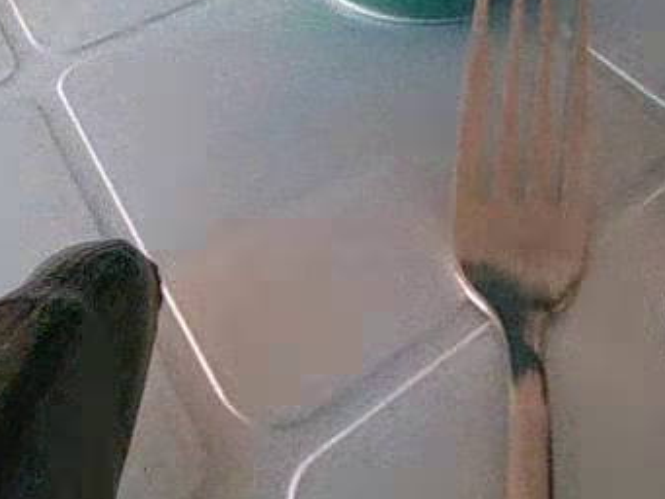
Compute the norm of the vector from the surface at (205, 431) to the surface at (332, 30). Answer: 9.2cm.
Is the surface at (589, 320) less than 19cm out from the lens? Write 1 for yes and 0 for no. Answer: 1
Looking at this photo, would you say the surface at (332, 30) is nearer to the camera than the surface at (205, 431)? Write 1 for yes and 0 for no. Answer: 0
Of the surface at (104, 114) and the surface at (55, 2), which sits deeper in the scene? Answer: The surface at (55, 2).
